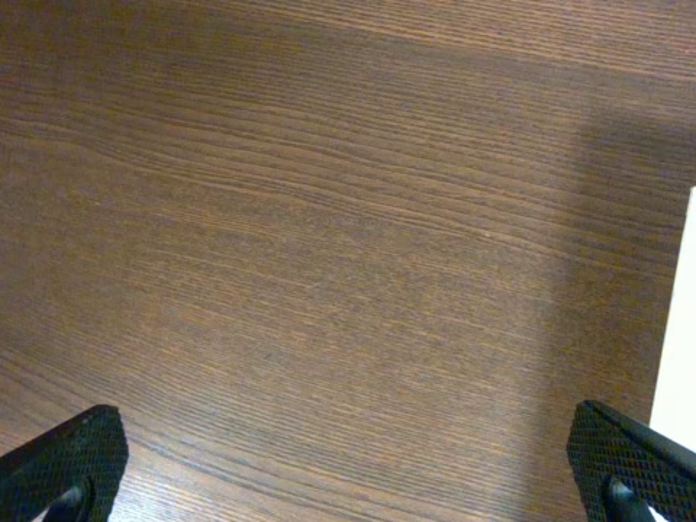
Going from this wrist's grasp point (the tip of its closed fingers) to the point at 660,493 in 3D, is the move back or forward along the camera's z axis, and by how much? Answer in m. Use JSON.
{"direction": "back", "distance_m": 0.027}

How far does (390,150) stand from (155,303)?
166 mm

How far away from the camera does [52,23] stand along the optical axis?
31.1cm

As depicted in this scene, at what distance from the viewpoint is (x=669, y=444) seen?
0.238 ft

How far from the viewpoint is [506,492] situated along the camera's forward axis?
24.2cm

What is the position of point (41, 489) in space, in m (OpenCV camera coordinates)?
(-0.046, 0.034, 0.070)

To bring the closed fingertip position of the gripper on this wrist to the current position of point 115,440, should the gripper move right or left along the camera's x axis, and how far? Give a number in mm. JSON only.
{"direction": "left", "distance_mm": 45}

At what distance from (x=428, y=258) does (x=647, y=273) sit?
11.2 centimetres

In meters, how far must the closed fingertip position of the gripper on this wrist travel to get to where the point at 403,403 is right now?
0.167

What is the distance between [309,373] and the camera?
0.263m

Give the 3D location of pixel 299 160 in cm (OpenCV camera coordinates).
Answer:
(-2.8, -5.9, 27.5)

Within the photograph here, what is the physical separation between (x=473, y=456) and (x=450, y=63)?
21.5 centimetres

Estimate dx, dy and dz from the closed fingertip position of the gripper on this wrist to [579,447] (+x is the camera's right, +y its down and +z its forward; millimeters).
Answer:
(46, 3, -3)

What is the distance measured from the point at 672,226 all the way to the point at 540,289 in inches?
2.89

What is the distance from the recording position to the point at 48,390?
28.8cm

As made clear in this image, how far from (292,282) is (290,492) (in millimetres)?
117

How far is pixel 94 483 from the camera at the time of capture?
0.085m

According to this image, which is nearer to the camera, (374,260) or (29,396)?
(374,260)

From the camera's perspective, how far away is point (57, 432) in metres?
0.078

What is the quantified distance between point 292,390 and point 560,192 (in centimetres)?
18.2

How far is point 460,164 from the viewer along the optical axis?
259 mm

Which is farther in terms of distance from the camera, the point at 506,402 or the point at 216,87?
the point at 216,87

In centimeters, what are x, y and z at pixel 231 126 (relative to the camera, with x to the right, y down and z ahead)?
(-7.0, -8.1, 28.4)

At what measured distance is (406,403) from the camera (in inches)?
9.98

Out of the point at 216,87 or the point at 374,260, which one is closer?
the point at 374,260
